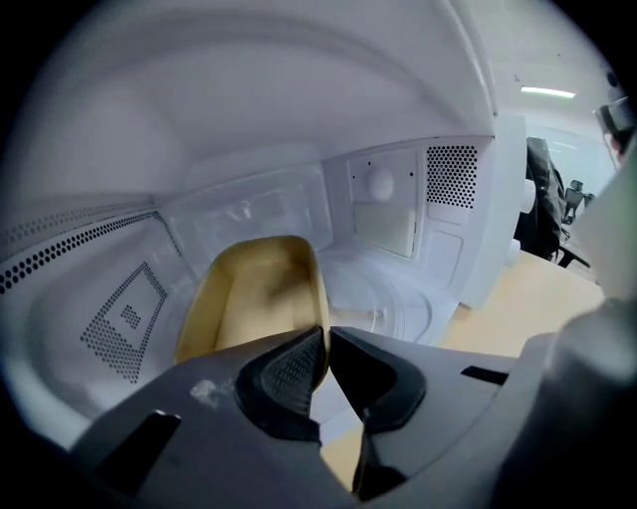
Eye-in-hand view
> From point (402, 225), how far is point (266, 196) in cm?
Going straight from point (402, 225) to point (266, 196) covers 20.9 cm.
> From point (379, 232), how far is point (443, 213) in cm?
Going straight from point (379, 232) to point (443, 213) covers 9.0 cm.
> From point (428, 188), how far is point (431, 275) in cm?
Going straight from point (428, 188) to point (431, 275) covers 10.1 cm.
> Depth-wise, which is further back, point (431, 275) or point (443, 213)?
Seen from the camera, of point (431, 275) and point (443, 213) the further one is point (431, 275).
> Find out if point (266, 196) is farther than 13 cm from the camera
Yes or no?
Yes.
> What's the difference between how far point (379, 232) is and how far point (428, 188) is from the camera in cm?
Compared with point (428, 188), point (379, 232) is farther from the lens by 7.9 cm.
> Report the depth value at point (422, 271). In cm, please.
The camera sees point (422, 271) at a depth of 16.5 cm.
